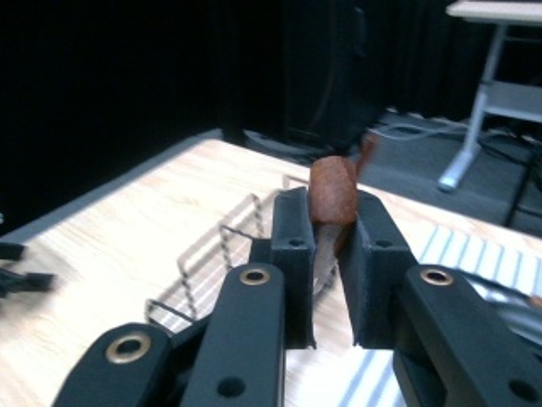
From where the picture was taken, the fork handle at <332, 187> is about 9 centimeters away.
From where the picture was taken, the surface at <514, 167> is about 176 centimeters away.
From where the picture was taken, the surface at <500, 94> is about 172 centimeters away.
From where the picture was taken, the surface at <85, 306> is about 48 centimeters away.
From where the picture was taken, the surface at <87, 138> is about 106 centimeters away.
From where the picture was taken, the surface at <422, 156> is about 189 centimeters away.
